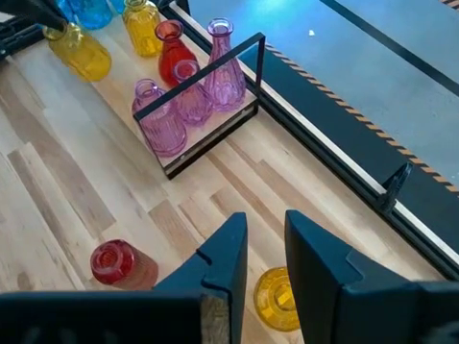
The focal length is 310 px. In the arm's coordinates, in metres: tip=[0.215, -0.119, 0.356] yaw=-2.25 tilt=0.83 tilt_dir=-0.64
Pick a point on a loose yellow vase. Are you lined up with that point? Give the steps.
Loose yellow vase: at (274, 298)
Where the gripper would land if it went straight down: (256, 300)
Offset right in the image ≈ 0.022 m
Offset up in the image ≈ 0.001 m
Image right, in the arm's axes = (cos(yaw), sin(yaw)) = (cos(-2.25), sin(-2.25)) = (-0.628, -0.778)
Image up, in the arm's axes = (-sin(yaw), cos(yaw)) = (0.778, -0.628)
Move = offset right · image right + offset up · image up = 0.022 · (-0.628, -0.778) + 0.001 · (0.778, -0.628) = (-0.013, -0.018) m
New position = tip + move = (0.215, -0.119) + (-0.013, -0.018) = (0.202, -0.137) m
Distance to move = √((-0.013)² + (-0.018)²) = 0.022 m
Lined up (within 0.02 m)? 0.022 ≥ 0.02, so no
